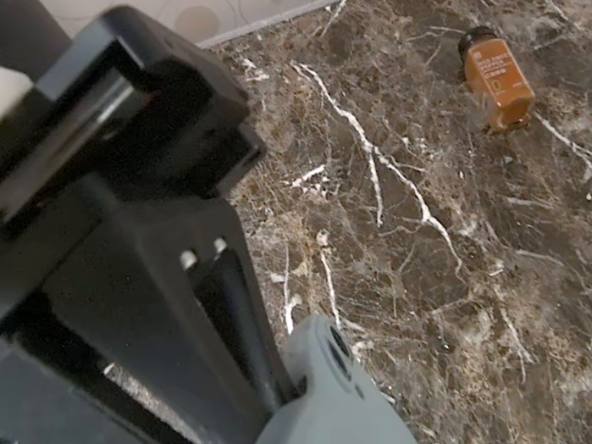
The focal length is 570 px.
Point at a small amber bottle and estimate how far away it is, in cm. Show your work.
Position in the image: (496, 79)
Edge pixels: (474, 29), (517, 126)
Size in the image = sqrt((517 - 474)^2 + (126 - 29)^2) = 106 px
Real size: about 11.1 cm
Distance = focal length * real size / size in the image = 570 * 11.1 / 106 = 59.7 cm
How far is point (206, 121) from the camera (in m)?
0.135
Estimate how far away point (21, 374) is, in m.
0.112
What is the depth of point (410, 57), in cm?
65.7
